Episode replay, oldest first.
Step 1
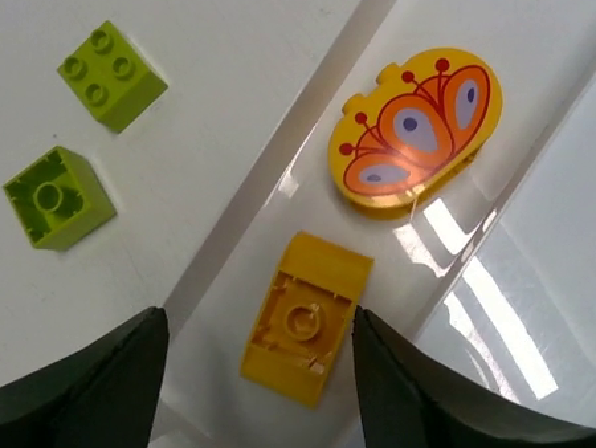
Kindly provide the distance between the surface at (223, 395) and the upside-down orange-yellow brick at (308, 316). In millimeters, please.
Roughly 65 mm in a straight line.
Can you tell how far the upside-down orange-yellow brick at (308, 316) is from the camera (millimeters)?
It's roughly 174 mm from the lens.
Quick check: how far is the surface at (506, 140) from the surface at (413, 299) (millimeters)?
The distance is about 71 mm.
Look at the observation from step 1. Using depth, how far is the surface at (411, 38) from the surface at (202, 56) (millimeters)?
Roughly 90 mm in a straight line.
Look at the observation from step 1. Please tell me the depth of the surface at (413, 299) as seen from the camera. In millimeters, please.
202 mm or so.
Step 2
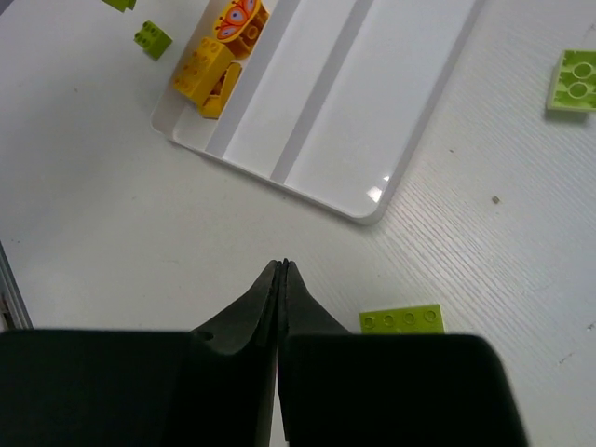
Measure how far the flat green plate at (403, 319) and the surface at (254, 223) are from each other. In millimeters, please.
Roughly 168 mm.
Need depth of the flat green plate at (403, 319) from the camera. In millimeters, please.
I'd say 286 mm.
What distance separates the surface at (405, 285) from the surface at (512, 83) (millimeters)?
Just about 195 mm.
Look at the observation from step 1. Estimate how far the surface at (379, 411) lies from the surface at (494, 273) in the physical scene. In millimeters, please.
Close to 110 mm.
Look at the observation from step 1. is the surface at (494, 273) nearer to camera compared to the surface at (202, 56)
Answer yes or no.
yes
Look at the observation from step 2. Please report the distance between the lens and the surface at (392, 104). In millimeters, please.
I'd say 338 mm.
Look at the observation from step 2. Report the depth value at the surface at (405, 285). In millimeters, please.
Its depth is about 309 mm.
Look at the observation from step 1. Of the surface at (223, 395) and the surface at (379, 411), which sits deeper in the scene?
The surface at (223, 395) is deeper.
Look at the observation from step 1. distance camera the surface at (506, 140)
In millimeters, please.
The surface at (506, 140) sits about 204 mm away.
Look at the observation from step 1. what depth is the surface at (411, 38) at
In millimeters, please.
That's 216 mm.
